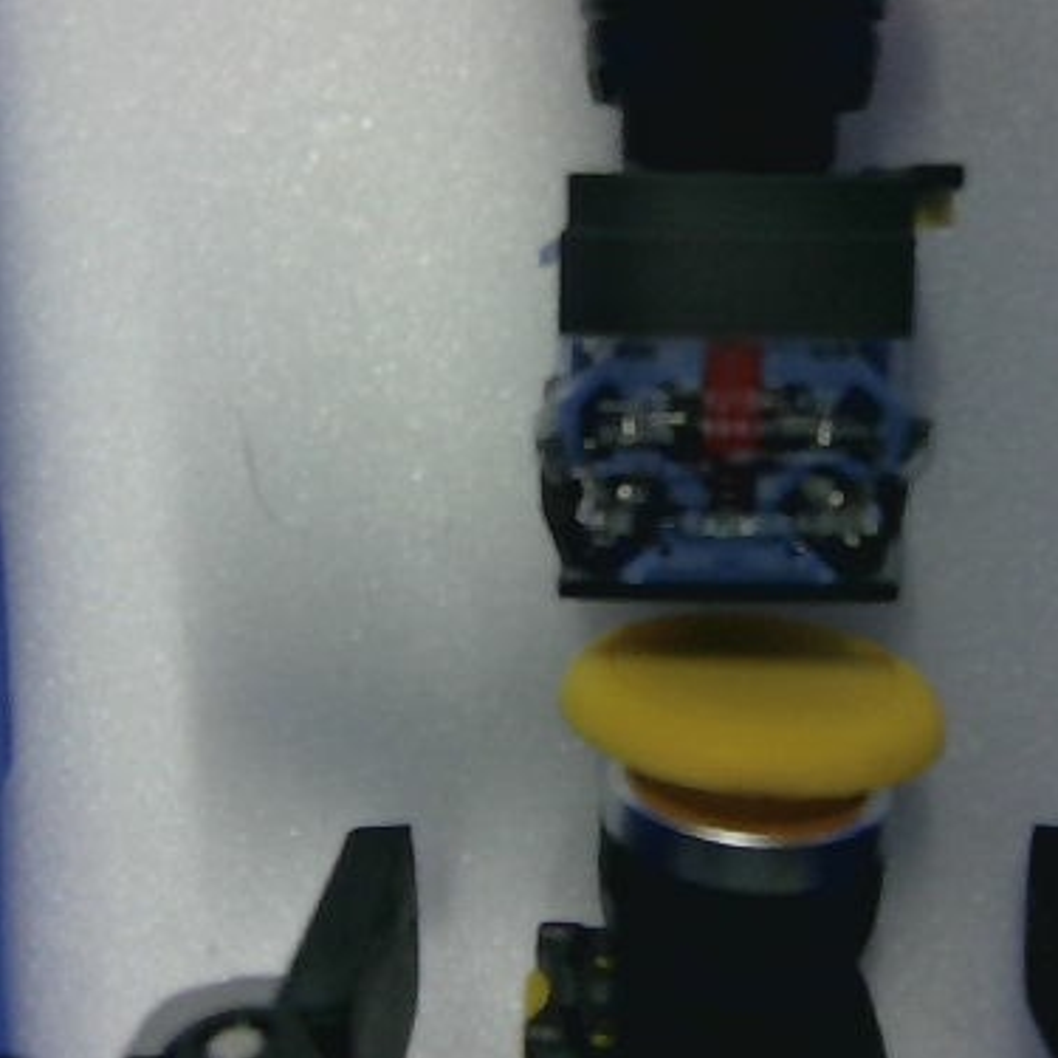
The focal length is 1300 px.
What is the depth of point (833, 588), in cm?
12.6
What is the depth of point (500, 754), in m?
0.16
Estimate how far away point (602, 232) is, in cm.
12.1
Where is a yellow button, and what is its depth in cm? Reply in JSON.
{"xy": [706, 701], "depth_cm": 13.2}
